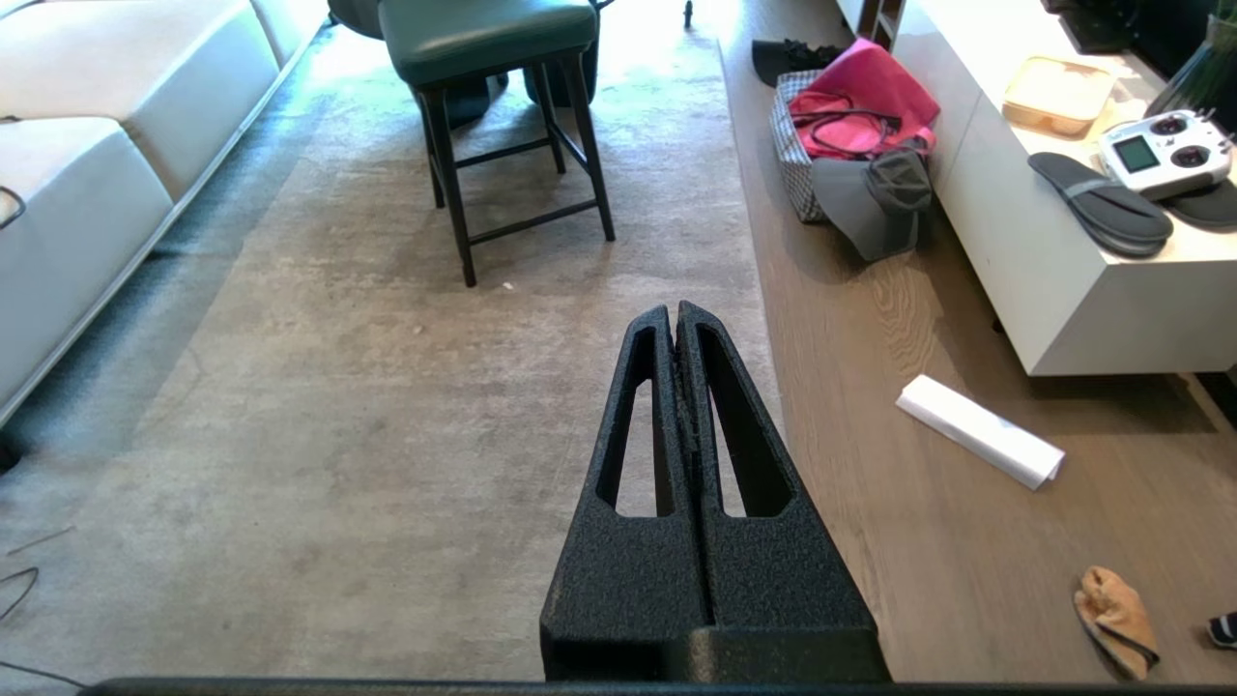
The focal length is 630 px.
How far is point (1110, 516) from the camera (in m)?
1.14
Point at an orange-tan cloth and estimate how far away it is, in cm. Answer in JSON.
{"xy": [1116, 618], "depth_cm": 97.4}
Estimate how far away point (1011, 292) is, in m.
1.27
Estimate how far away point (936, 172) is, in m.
1.58
